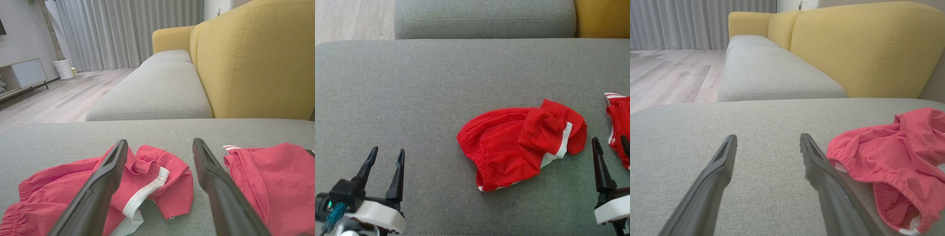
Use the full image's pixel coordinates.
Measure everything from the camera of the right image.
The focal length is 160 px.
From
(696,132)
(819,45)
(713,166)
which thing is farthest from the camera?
(819,45)

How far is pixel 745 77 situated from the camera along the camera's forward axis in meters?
0.69

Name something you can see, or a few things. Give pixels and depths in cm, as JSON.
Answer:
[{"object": "red shorts", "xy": [892, 157], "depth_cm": 23.9}]

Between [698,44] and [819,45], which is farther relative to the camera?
[698,44]

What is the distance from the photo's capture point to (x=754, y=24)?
255.8cm

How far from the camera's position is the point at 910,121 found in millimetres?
274

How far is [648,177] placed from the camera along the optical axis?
0.21 metres

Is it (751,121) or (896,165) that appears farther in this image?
(751,121)

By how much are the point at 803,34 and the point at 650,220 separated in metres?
1.41

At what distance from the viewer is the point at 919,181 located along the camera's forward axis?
0.21 m

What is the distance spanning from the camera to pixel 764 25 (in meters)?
2.59

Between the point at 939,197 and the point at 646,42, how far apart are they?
4430mm

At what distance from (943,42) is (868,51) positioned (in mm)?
288

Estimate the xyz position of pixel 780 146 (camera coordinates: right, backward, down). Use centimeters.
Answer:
(-1.3, -29.2, 5.2)

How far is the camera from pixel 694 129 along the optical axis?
31.2 cm

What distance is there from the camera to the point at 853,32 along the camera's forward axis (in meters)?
0.78

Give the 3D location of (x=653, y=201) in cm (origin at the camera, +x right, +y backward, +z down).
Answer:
(-17.3, -18.0, 11.0)

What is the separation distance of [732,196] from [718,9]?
3865 millimetres
